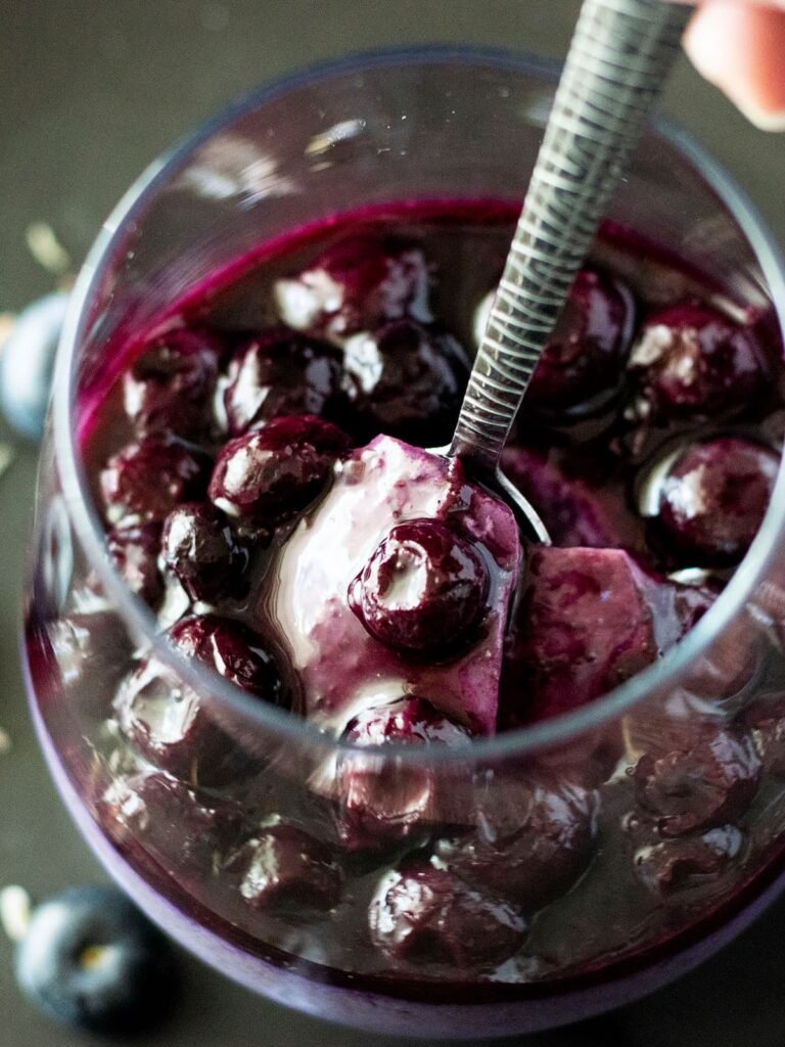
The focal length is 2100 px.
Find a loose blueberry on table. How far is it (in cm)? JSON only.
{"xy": [97, 963], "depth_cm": 20.5}
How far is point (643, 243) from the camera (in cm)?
20.6
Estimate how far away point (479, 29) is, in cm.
25.4
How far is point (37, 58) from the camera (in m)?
0.253
